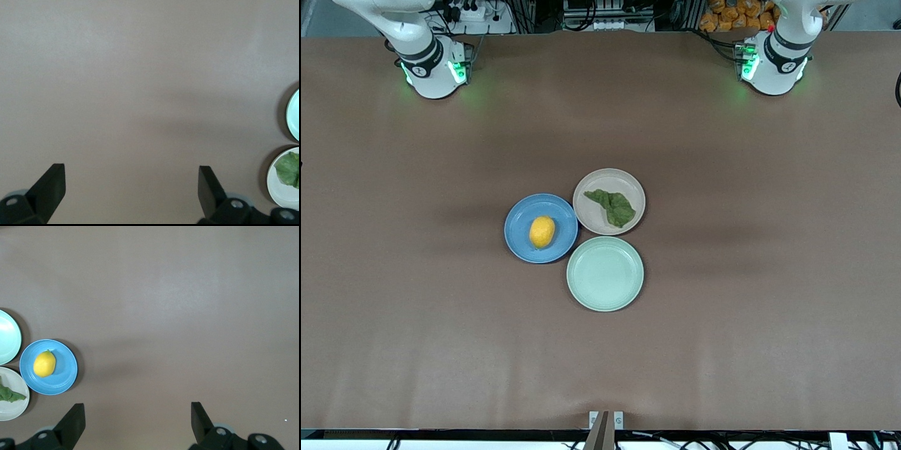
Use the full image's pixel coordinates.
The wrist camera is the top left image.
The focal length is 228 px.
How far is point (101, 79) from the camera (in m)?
0.628
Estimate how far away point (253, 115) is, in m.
0.661
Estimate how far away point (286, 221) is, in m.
0.093
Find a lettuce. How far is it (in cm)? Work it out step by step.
Pixel: (295, 169)
Endpoints: (287, 153), (298, 189)
Size in pixels = sqrt((298 - 287)**2 + (189 - 153)**2) = 38 px
Real size ~ 11.6 cm
Distance = focal length * real size / size in pixels = 228 * 11.6 / 38 = 69.6 cm
